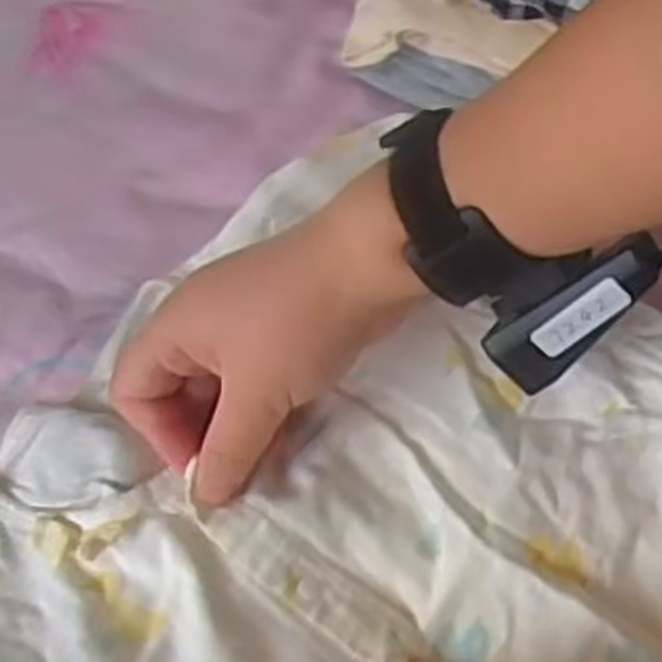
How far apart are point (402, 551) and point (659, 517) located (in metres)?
0.10

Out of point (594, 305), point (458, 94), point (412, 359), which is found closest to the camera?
point (594, 305)

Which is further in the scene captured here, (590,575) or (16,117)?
(16,117)

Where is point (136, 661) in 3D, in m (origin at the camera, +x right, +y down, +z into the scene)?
(-0.065, 0.112, 0.400)

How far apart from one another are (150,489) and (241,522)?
0.124ft

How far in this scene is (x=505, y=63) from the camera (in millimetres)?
458

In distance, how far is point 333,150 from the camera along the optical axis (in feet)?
1.41

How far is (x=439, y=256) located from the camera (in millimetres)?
350

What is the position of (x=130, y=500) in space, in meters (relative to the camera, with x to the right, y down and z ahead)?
(-0.073, 0.061, 0.420)

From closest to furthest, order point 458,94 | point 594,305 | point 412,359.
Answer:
point 594,305
point 412,359
point 458,94

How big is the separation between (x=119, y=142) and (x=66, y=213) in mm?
45

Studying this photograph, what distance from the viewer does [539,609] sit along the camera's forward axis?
1.301 ft

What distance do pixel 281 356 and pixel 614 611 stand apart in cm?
15.4

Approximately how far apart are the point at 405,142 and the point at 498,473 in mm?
136

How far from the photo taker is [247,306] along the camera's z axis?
14.99 inches

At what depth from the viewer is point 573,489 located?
40.4 cm

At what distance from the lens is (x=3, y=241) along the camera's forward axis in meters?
0.53

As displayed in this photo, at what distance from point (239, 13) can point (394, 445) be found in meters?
0.29

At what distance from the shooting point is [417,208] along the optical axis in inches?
13.60

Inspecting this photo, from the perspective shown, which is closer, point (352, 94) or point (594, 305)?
point (594, 305)

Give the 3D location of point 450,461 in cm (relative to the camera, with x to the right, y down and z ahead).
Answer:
(4.7, 4.9, 41.3)

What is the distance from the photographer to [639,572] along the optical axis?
0.40 meters
